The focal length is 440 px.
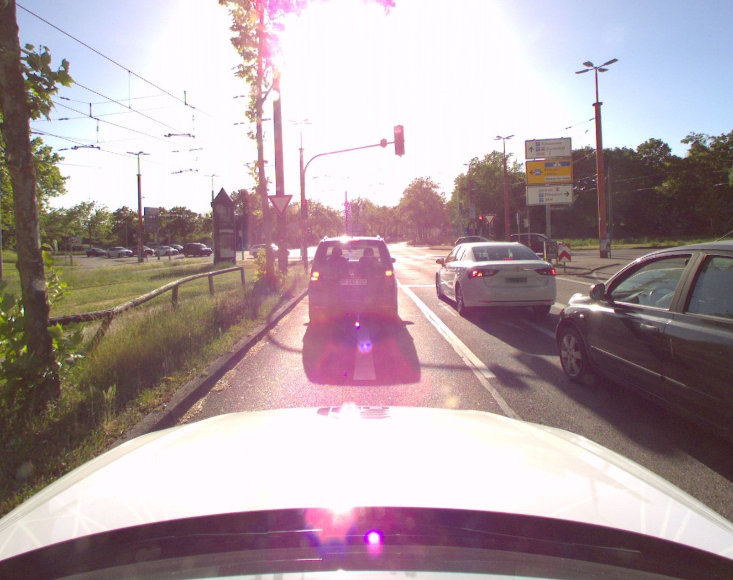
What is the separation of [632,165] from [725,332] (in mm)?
68652

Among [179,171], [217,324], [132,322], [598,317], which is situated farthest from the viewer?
[179,171]

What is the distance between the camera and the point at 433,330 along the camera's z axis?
7.62m

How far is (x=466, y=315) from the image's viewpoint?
903 cm

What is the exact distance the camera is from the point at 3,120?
332 centimetres

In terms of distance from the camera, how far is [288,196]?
47.1 ft

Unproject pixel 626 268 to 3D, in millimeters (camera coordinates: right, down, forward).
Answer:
(2420, -206, 4277)

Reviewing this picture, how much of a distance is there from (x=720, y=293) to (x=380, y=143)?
580 inches

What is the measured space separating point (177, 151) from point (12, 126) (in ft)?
66.3

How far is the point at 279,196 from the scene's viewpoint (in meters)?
14.3

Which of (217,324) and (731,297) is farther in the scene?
(217,324)

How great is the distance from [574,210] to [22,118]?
7205 centimetres

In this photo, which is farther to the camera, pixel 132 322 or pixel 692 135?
pixel 692 135

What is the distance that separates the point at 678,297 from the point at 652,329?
321 mm

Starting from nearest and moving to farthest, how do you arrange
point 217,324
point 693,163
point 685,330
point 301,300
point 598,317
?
point 685,330, point 598,317, point 217,324, point 301,300, point 693,163

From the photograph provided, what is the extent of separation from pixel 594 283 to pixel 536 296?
4.10 metres

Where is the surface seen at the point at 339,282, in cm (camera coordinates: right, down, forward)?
(-50, -13, 782)

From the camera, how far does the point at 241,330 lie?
22.8 ft

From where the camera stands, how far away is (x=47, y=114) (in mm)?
3568

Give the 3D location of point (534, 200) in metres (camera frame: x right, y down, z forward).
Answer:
(8.38, -4.47, 22.27)

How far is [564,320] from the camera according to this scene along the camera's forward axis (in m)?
5.22

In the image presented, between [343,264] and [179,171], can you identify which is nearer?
[343,264]

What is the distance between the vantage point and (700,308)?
3.48m
